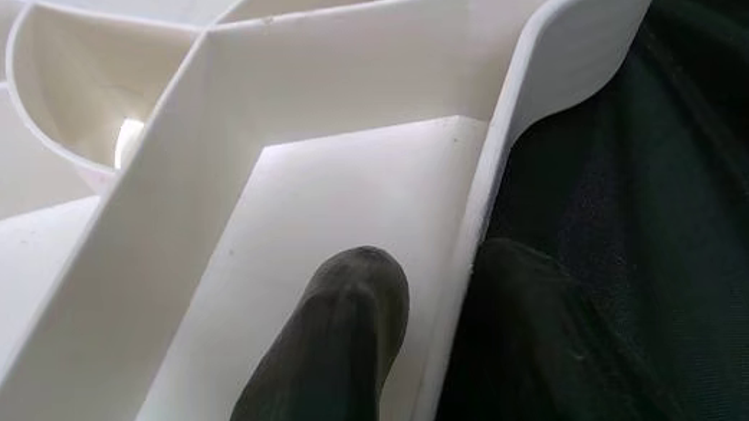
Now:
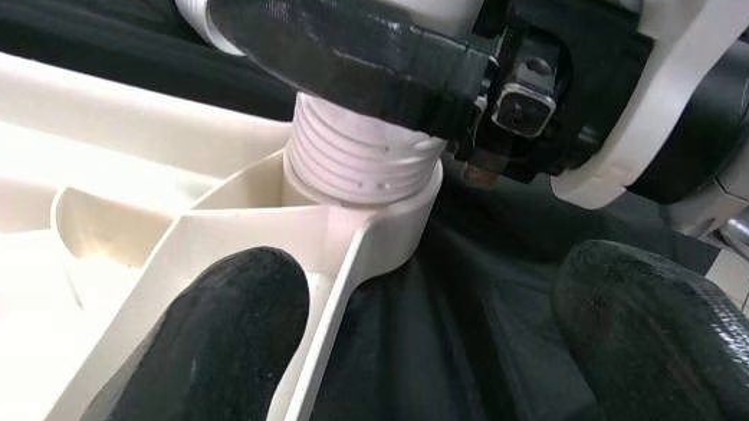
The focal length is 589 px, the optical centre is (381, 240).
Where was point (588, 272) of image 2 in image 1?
on the gripper
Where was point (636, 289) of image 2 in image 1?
on the gripper
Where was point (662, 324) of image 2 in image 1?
on the gripper
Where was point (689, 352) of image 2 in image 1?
on the gripper
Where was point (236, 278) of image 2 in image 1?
on the gripper
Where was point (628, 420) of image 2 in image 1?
on the gripper
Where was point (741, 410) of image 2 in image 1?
on the gripper
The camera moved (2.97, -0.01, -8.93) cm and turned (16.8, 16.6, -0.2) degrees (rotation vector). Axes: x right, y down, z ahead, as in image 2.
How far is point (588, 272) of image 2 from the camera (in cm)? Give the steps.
In image 1: it moves with the camera, so can't triangulate
Depth by eye ≈ 9.1 cm
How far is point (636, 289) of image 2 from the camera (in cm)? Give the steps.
In image 1: it moves with the camera, so can't triangulate
Depth by eye ≈ 7.8 cm
